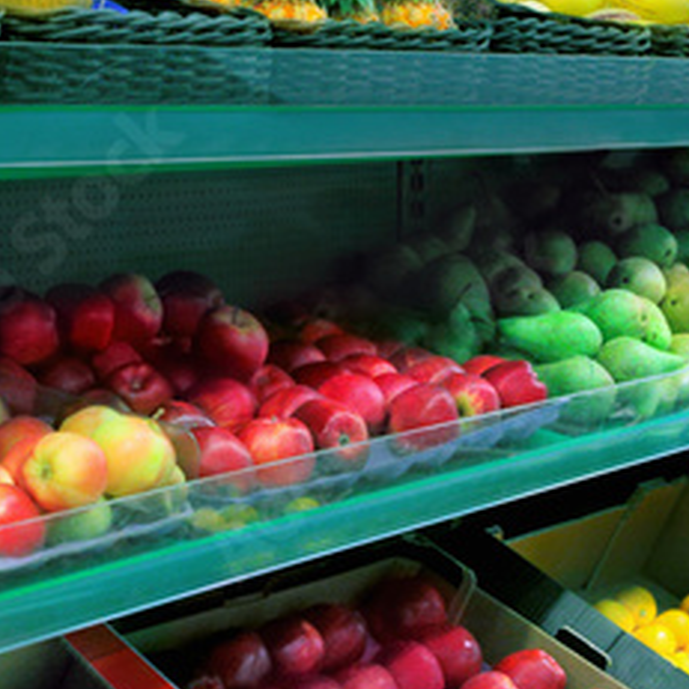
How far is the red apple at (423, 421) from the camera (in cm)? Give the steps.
Edges: (388, 416), (460, 416)
True size: about 9.7 cm
Size in pixels = 460 - 388 = 72 px
Focal length: about 1330 px
Depth = focal length * true size / size in pixels = 1330 * 9.7 / 72 = 179.2 cm
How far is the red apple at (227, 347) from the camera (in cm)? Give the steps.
Edges: (231, 305), (231, 377)
True size: about 10.0 cm
Size in pixels = 377 - 305 = 72 px
Depth = focal length * true size / size in pixels = 1330 * 10.0 / 72 = 184.7 cm
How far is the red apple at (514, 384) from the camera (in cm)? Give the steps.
Edges: (504, 361), (530, 405)
True size: about 7.4 cm
Size in pixels = sqrt((530 - 504)^2 + (405 - 361)^2) = 51 px
Depth = focal length * true size / size in pixels = 1330 * 7.4 / 51 = 193.0 cm
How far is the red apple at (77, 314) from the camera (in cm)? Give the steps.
Edges: (82, 285), (82, 353)
True size: about 9.0 cm
Size in pixels = 353 - 285 = 68 px
Depth = focal length * true size / size in pixels = 1330 * 9.0 / 68 = 176.0 cm
